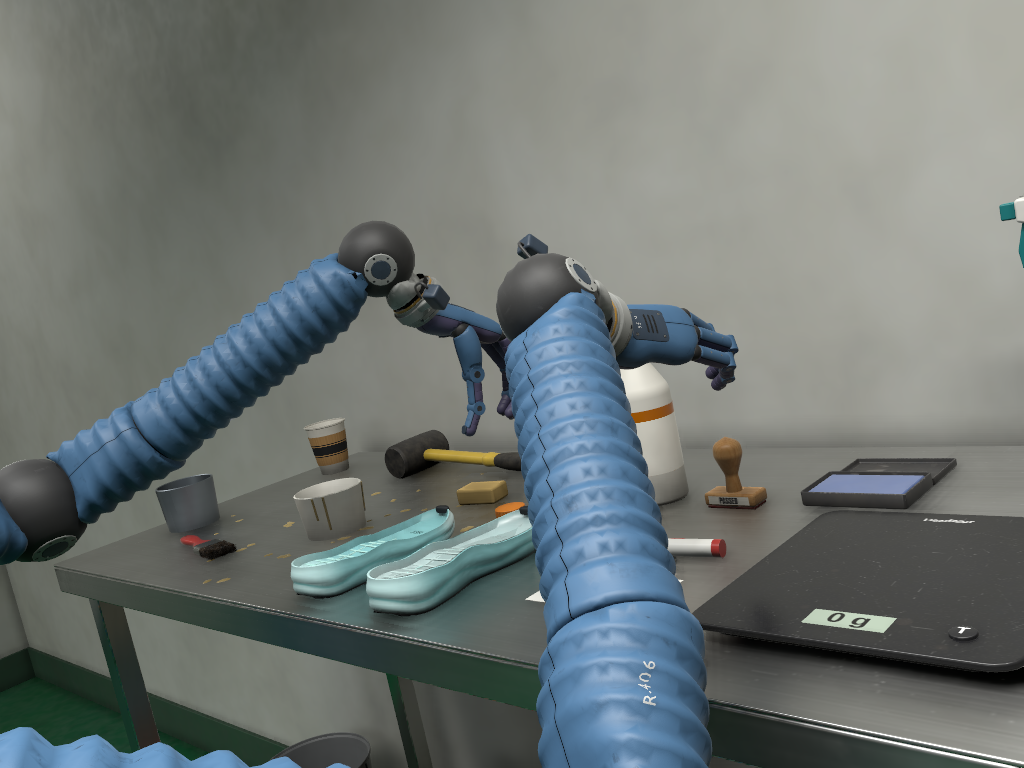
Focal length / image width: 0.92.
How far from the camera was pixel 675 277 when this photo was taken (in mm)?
1301

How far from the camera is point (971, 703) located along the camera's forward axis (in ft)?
1.860

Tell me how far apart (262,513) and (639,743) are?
1.136m

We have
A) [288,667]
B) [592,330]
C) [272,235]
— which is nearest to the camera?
[592,330]

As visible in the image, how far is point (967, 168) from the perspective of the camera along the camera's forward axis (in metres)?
1.020

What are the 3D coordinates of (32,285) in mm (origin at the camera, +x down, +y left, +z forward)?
(-293, 1428, 2822)

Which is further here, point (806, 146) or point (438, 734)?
point (438, 734)

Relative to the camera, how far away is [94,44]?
7.307 feet

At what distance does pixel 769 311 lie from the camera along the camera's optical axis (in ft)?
3.996

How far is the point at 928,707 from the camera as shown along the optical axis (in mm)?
572

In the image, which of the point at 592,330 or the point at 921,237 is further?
the point at 921,237

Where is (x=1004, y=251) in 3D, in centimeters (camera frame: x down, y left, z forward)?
(-14.2, -52.7, 101.5)

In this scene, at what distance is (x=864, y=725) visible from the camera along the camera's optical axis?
568 mm

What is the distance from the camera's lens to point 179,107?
2044 mm

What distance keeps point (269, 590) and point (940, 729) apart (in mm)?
755

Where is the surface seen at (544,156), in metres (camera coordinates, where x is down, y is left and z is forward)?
(-0.337, -0.048, 1.404)

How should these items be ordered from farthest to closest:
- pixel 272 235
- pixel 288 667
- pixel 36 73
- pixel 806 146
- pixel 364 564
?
pixel 36 73
pixel 288 667
pixel 272 235
pixel 806 146
pixel 364 564

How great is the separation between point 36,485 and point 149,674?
2142mm

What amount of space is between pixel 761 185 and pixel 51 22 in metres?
1.967

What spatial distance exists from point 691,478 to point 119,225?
69.21 inches

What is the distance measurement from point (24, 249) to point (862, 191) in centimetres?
251.3

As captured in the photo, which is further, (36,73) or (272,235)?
(36,73)

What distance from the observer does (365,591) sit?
1.013 meters
